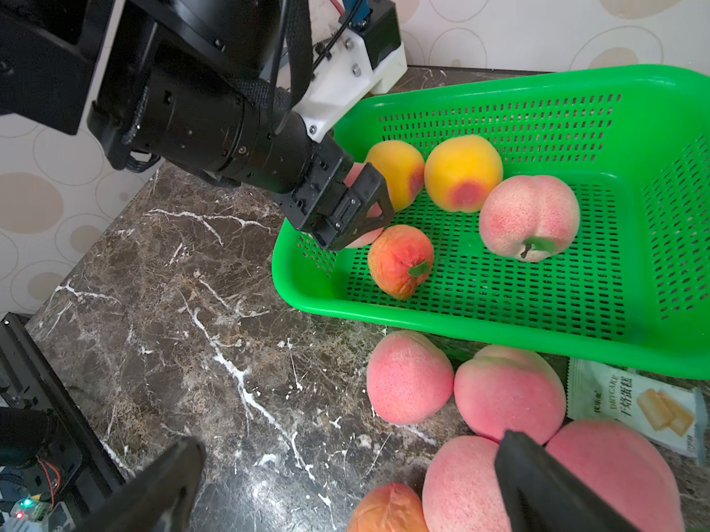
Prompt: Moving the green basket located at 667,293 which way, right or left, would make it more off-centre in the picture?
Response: Right.

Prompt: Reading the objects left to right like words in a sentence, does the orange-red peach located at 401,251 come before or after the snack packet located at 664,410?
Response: Before.

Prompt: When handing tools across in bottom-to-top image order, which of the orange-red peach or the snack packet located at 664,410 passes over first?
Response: The snack packet.

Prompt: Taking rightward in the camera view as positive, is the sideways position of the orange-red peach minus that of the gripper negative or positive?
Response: Positive.

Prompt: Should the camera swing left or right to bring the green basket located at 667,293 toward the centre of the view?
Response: Right.

